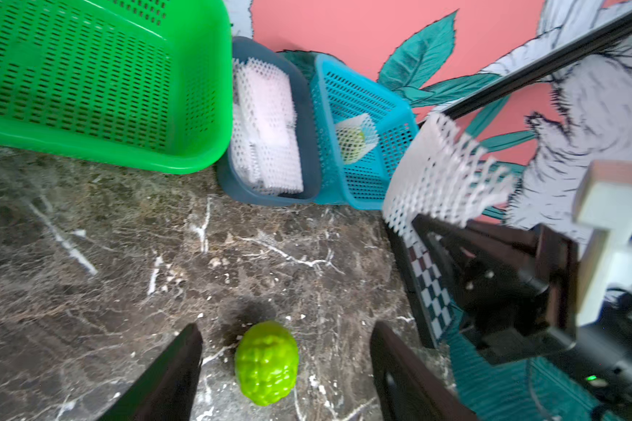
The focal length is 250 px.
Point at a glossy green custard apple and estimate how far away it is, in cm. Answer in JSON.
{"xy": [267, 358], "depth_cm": 26.0}
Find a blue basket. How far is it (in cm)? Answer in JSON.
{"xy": [347, 96], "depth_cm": 52.3}
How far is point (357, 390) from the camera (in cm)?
40.3
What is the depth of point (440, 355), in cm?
58.4
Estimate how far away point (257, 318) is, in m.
0.334
